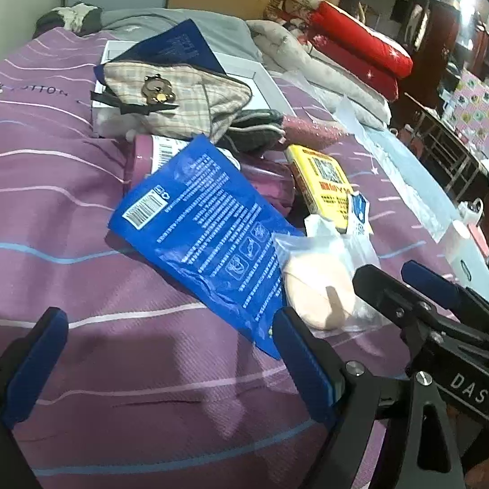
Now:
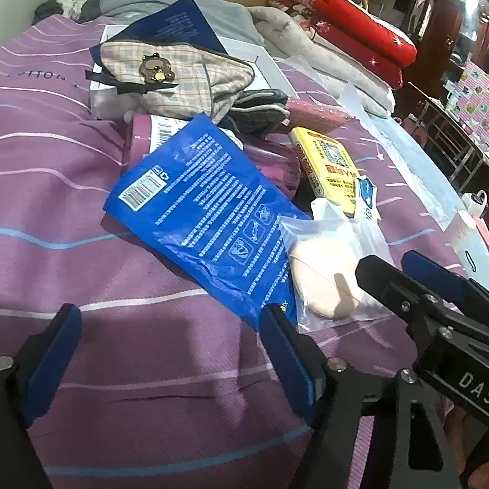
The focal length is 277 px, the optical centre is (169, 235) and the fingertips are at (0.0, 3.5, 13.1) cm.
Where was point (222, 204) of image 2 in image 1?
[220, 223]
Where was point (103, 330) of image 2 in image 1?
[104, 341]
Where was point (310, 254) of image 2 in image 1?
[303, 269]
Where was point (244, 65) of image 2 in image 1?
[242, 85]
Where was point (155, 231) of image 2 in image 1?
[157, 249]
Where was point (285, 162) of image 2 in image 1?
[280, 180]
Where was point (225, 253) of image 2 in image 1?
[223, 269]
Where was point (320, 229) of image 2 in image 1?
[312, 245]
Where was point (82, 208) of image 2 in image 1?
[87, 225]
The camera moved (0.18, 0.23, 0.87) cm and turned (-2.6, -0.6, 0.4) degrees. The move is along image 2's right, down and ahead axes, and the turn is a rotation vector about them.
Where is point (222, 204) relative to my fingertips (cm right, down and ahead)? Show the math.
In image 1: (220, 223)
Lens distortion: small
With the camera's turn undone = (220, 223) rotated by (2.6, 0.6, -0.4) degrees = (223, 210)
Disparity in y = 210 − 204 = 6 px, too small to triangulate
Estimated depth ≈ 15.6 cm
Right of the camera = (x − centre x) × depth ÷ focal length = (222 − 169) × 15.6 ÷ 277 = 3.0 cm
Down from the camera = (y − centre y) × depth ÷ focal length = (204 − 235) × 15.6 ÷ 277 = -1.7 cm
From the fingertips = (right, down, depth) − fingertips = (3.0, -1.7, 15.6) − (0.0, 3.5, 13.1) = (3.0, -5.2, 2.5) cm
Would the fingertips close on that exact spot? no
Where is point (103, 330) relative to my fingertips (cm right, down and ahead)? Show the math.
In image 1: (104, 341)
Lens distortion: small
With the camera's turn undone = (104, 341) rotated by (2.6, 0.6, -0.4) degrees = (109, 327)
Disparity in x = 109 − 103 = 6 px, too small to triangulate
Estimated depth ≈ 11.8 cm
Right of the camera ≈ -3.0 cm
Down from the camera ≈ 4.3 cm
From the fingertips = (right, down, depth) − fingertips = (-3.0, 4.3, 11.8) − (0.0, 3.5, 13.1) = (-3.0, 0.8, -1.3) cm
Would the fingertips close on that exact spot? maybe
